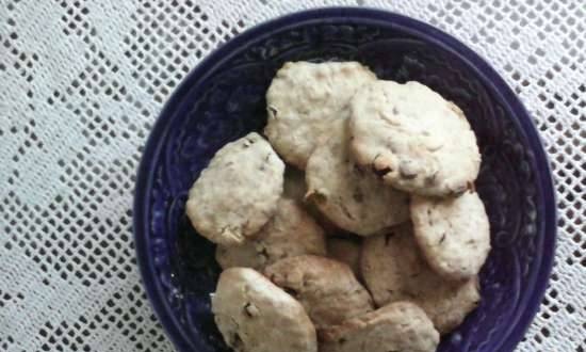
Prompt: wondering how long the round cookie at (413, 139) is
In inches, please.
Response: A ruler laid along the round cookie at (413, 139) would read about 2.5 in.

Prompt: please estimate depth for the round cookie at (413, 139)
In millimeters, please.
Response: The z-distance from the camera to the round cookie at (413, 139) is 509 mm.

